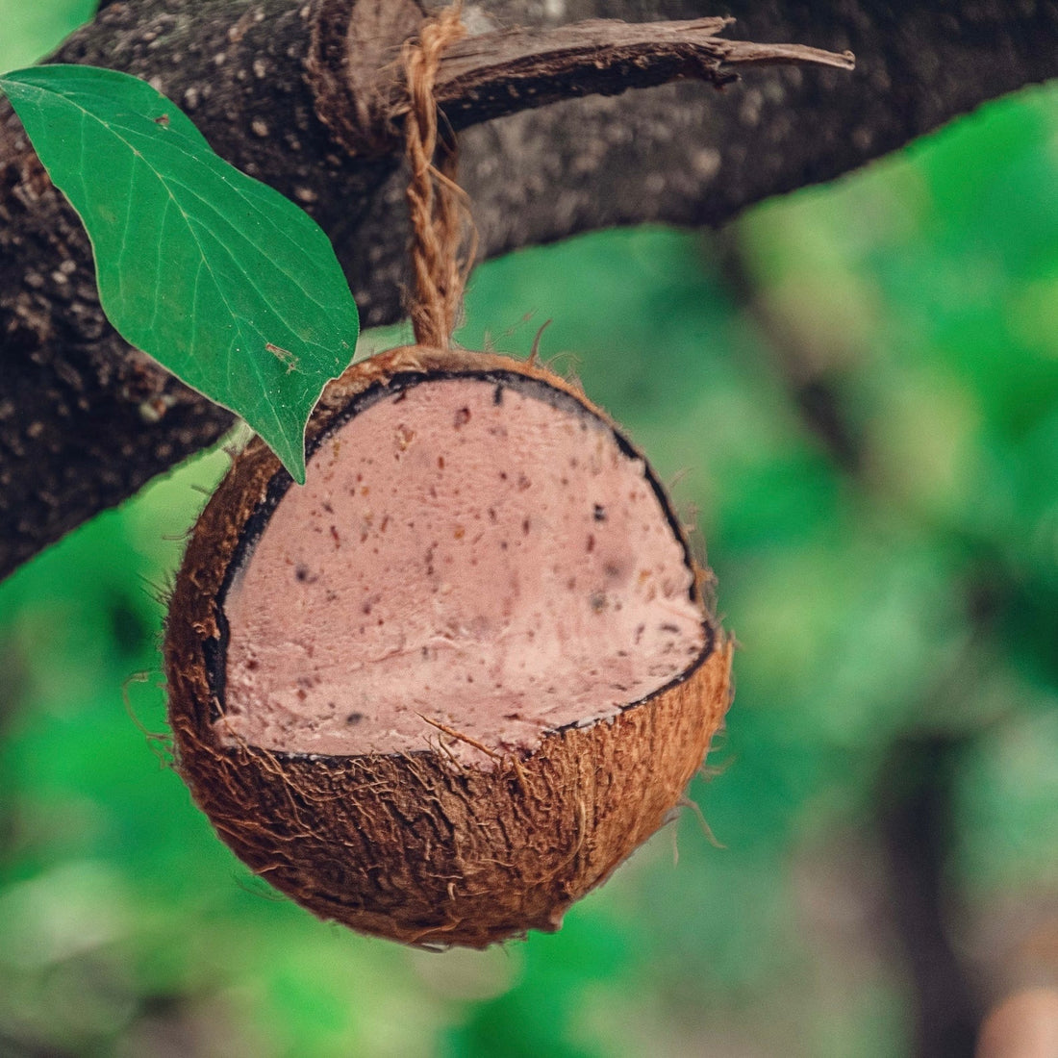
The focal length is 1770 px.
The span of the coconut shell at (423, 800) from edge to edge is 11.4 centimetres.
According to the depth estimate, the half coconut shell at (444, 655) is 35.9 centimetres from the camera.
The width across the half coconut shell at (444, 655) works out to 11.3 centimetres.
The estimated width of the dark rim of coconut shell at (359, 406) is 8.5 centimetres.
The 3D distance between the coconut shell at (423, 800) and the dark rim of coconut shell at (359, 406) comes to 7.9 centimetres.
